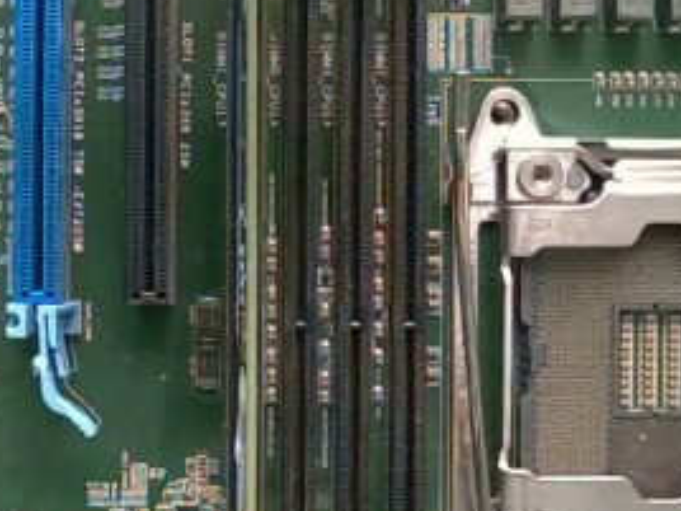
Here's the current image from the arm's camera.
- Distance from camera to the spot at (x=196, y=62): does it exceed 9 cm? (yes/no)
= yes
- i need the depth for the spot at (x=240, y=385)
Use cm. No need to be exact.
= 19
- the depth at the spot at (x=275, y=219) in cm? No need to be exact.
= 19
